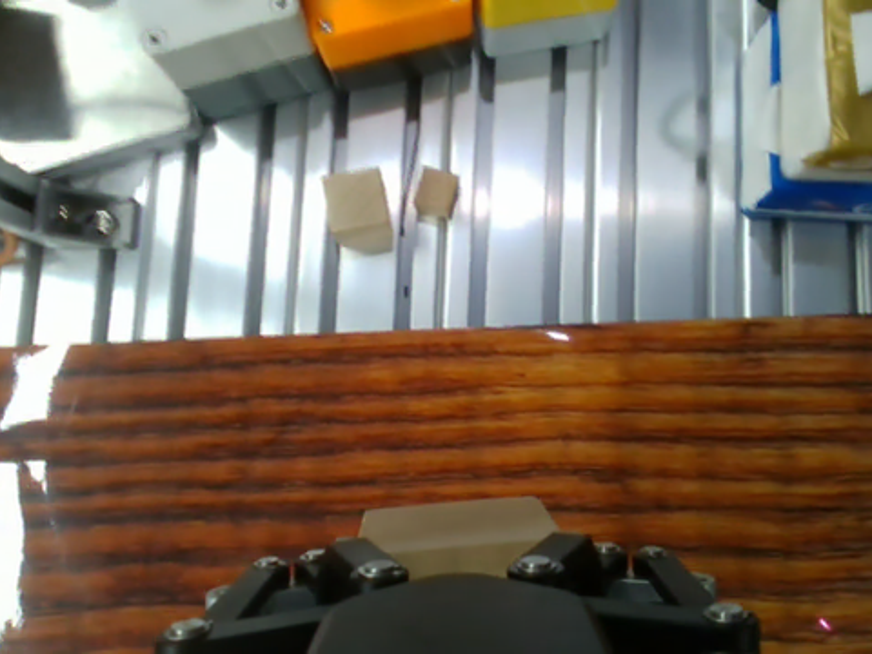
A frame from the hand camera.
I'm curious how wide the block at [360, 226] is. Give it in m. 0.032 meters.
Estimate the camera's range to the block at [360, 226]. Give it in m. 0.415 meters.
